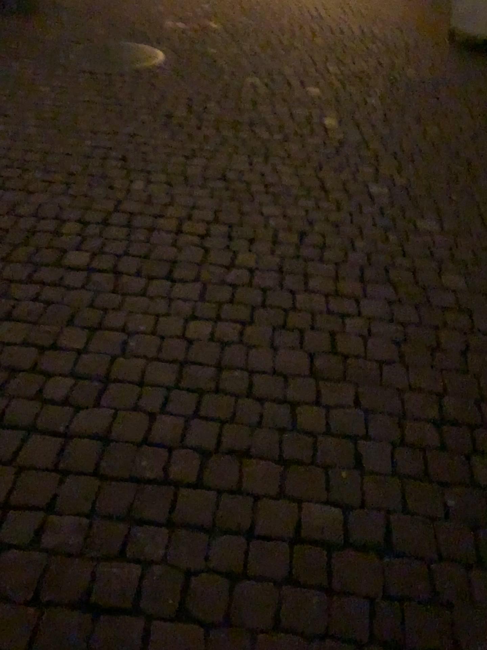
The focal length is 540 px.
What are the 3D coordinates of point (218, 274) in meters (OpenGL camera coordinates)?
(-0.09, 0.17, -2.05)

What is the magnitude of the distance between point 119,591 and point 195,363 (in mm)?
715

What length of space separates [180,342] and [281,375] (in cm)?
35

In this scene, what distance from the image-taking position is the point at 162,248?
7.09ft

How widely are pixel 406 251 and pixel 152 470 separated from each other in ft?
4.66

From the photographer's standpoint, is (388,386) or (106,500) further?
(388,386)

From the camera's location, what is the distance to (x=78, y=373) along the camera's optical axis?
1.67 meters

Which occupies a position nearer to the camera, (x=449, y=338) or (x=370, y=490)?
(x=370, y=490)

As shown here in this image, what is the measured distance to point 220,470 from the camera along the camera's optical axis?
57.1 inches

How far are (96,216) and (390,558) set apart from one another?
176cm

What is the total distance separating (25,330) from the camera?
71.4 inches

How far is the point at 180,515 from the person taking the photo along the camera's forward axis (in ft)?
4.40

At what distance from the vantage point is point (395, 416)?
162cm

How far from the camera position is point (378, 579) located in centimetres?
123

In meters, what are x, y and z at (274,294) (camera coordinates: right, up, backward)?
(0.11, 0.08, -1.96)

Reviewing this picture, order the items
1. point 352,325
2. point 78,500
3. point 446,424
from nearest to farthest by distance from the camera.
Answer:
point 78,500
point 446,424
point 352,325

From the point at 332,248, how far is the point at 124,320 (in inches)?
35.4

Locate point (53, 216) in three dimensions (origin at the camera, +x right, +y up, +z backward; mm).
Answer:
(-820, 442, -2348)

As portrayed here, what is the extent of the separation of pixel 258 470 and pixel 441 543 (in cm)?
48

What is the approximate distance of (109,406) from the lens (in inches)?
62.4

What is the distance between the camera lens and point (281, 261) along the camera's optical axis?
2121 mm

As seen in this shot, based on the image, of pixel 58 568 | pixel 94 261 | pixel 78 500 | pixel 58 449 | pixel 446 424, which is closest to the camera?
pixel 58 568
